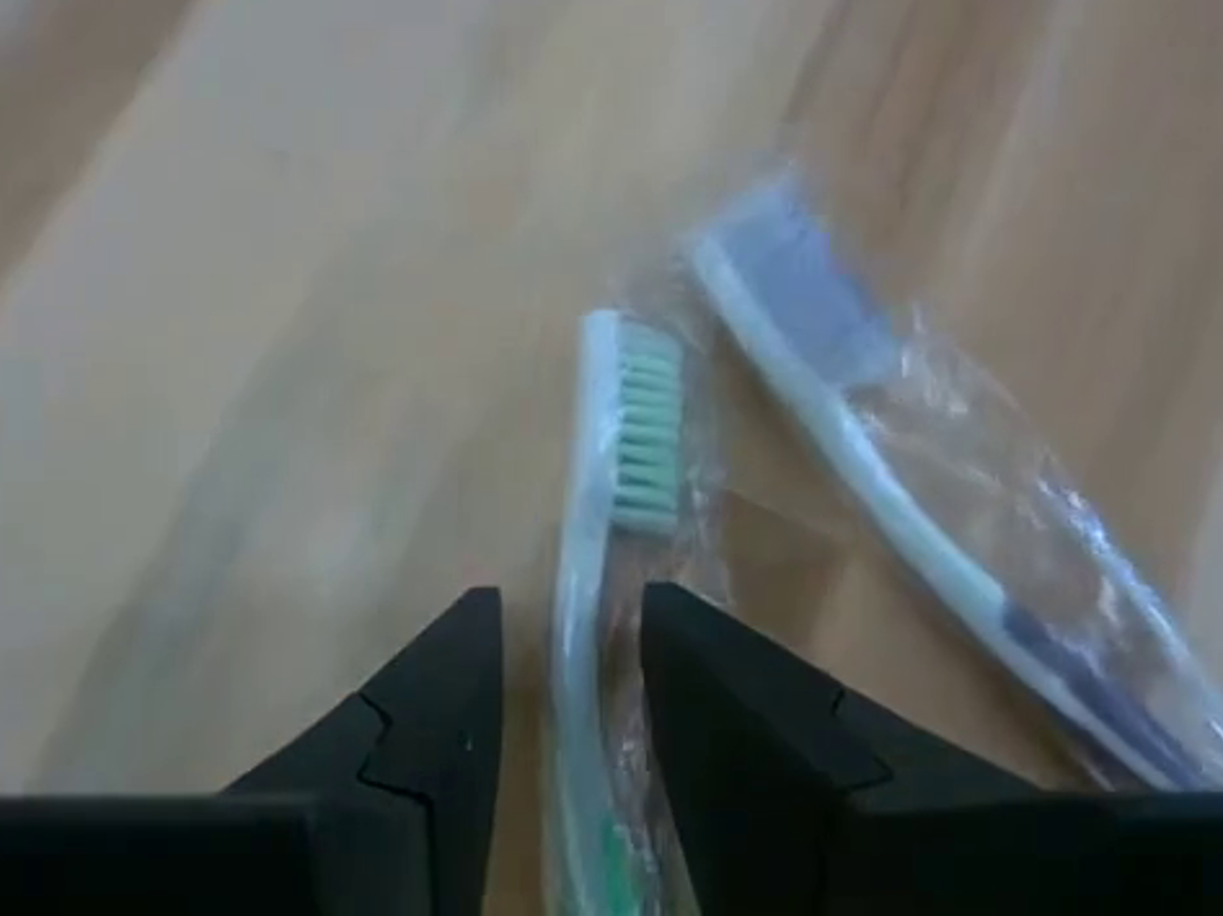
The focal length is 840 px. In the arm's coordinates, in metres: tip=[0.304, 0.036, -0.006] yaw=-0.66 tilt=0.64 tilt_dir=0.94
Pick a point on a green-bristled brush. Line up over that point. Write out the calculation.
Green-bristled brush: pixel (629, 428)
Where the gripper would land: (581, 604)
Gap right in the picture ≈ 0.007 m
Gap up in the picture ≈ 0.024 m
Picture right, in the arm's axes = (cos(yaw), sin(yaw)) = (cos(-0.66), sin(-0.66)) = (0.790, -0.613)
Picture up, in the arm's axes = (-sin(yaw), cos(yaw)) = (0.613, 0.790)
Move = gap right × picture right + gap up × picture up = 0.007 × (0.790, -0.613) + 0.024 × (0.613, 0.790) = (0.020, 0.015) m
New position = tip + move = (0.304, 0.036) + (0.020, 0.015) = (0.324, 0.051) m
Length of the move = √(0.020² + 0.015²) = 0.025 m
Lined up before moving (within 0.02 m)? 0.025 ≥ 0.02, so no
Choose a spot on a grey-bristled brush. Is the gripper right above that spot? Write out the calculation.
Grey-bristled brush: pixel (888, 503)
Where the gripper would land: (581, 604)
Gap right in the picture ≈ 0.042 m
Gap up in the picture ≈ 0.013 m
Picture right, in the arm's axes = (cos(yaw), sin(yaw)) = (cos(-0.66), sin(-0.66)) = (0.790, -0.613)
Picture up, in the arm's axes = (-sin(yaw), cos(yaw)) = (0.613, 0.790)
Move = gap right × picture right + gap up × picture up = 0.042 × (0.790, -0.613) + 0.013 × (0.613, 0.790) = (0.041, -0.015) m
New position = tip + move = (0.304, 0.036) + (0.041, -0.015) = (0.345, 0.021) m
Length of the move = √(0.041² + (-0.015)²) = 0.044 m
Lined up (within 0.02 m)? 0.044 ≥ 0.02, so no
